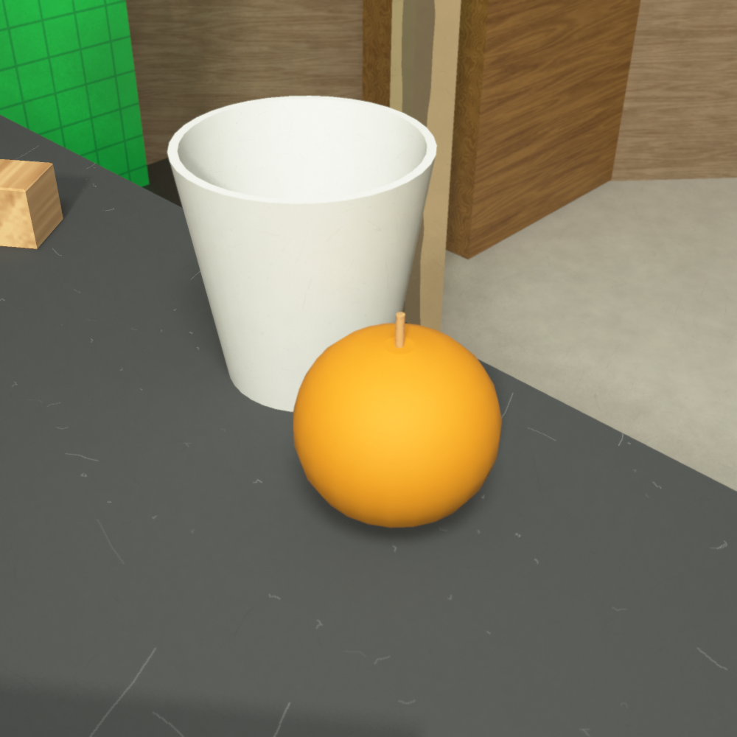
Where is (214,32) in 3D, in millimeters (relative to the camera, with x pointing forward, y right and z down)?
(2281, -353, -767)

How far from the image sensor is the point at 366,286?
1.027ft

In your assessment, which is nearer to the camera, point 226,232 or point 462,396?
point 462,396

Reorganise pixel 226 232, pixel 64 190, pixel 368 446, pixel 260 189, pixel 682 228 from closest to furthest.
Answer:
pixel 368 446
pixel 226 232
pixel 260 189
pixel 64 190
pixel 682 228

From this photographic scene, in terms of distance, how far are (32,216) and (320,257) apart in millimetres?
185

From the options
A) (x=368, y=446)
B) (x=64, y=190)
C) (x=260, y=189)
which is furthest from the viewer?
(x=64, y=190)

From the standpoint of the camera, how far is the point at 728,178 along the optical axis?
8.537ft

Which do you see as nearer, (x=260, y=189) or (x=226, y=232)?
(x=226, y=232)

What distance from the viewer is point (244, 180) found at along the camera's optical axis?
0.355m

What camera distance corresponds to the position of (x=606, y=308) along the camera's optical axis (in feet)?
6.817

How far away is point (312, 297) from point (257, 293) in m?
0.017

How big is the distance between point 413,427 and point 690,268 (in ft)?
6.855

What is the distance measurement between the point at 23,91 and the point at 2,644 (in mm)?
1529

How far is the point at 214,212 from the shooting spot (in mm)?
296

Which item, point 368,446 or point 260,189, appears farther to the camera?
point 260,189

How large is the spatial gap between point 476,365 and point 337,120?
0.388 ft

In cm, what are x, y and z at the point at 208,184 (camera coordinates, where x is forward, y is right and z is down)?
(29.4, -4.7, -5.4)

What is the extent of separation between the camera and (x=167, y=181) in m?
1.896

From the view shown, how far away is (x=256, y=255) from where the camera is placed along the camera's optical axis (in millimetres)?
299

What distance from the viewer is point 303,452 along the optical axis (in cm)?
28.2

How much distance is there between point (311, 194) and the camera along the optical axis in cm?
36.6

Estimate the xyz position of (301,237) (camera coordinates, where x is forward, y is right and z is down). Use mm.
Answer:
(292, -20, -38)

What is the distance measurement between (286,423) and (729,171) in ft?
8.240
